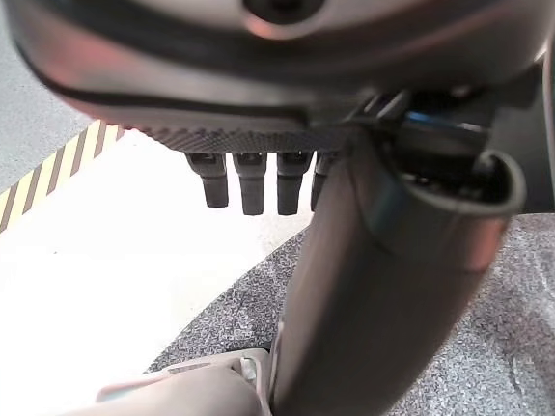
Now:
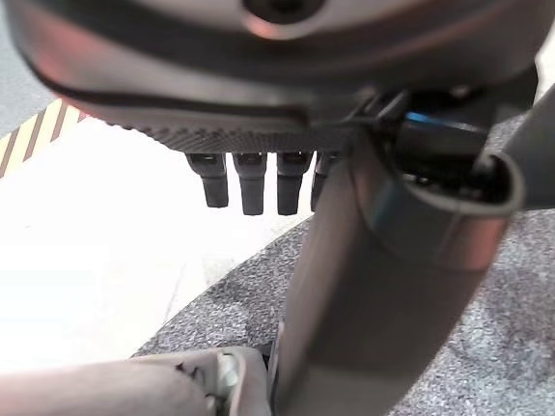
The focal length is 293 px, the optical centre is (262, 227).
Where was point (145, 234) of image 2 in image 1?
[160, 252]
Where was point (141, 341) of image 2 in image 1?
[164, 345]
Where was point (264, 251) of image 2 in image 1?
[264, 262]
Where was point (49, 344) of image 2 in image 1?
[83, 353]
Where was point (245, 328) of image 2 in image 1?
[252, 329]
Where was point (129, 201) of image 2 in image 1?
[145, 224]
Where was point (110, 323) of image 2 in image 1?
[135, 332]
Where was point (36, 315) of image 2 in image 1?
[69, 328]
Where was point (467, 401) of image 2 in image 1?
[440, 378]
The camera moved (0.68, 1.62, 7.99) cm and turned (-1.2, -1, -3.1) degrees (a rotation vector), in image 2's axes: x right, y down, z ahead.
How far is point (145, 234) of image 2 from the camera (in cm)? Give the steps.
Match in image 1: (160, 252)
Lens distortion: small
Without the rotation = (160, 252) rotated by (1.2, 1, 3.1) degrees = (165, 240)
Shift in x = 165 − 145 = 20 px
Pixels from centre = 165 − 262 = -97 px
Depth = (focal length × move right − pixels from centre × move ahead) ÷ shift = (293 × 0.68 − (-97) × 7.99) ÷ 20 = (199.24 − (-775.03)) ÷ 20 = 974.27 ÷ 20 = 48.7 cm
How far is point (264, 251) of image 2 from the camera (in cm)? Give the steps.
Match in image 1: (264, 262)
Lens distortion: small
Without the rotation = (264, 262) rotated by (1.2, 1, 3.1) degrees = (267, 256)
Shift in y = 256 − 251 = 5 px, too small to triangulate
Depth by eye ≈ 45.9 cm
